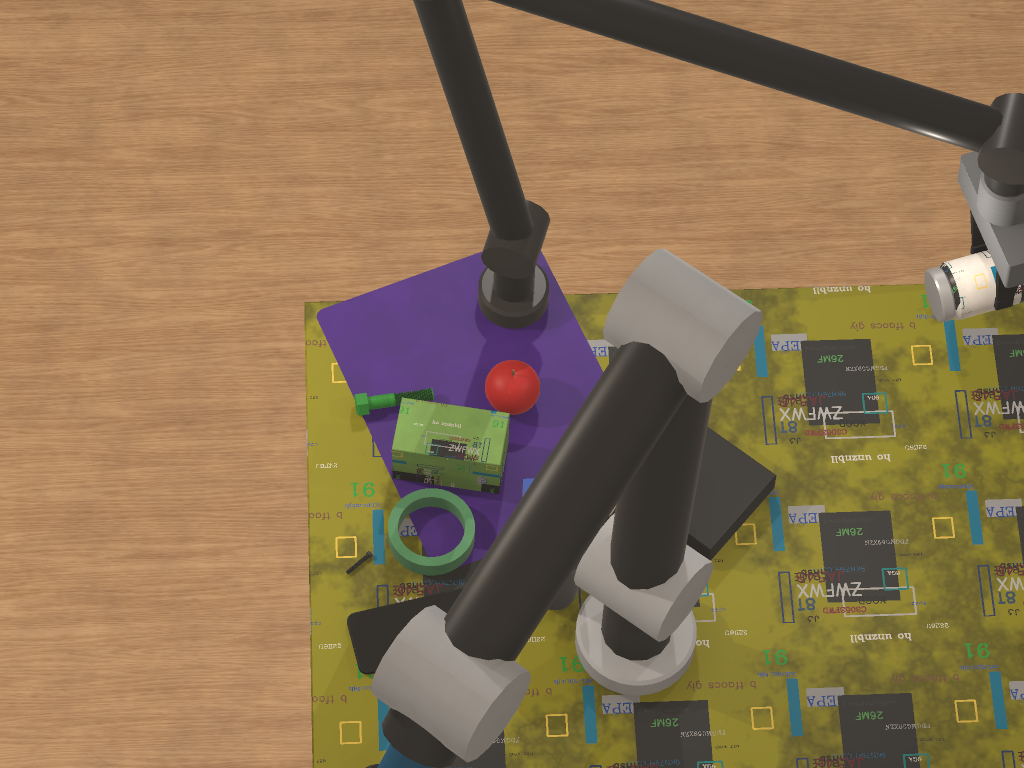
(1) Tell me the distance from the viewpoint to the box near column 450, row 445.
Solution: 3.65 m.
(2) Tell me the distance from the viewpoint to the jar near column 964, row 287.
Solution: 3.48 m.
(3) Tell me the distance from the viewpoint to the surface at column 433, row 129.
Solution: 5.00 m.
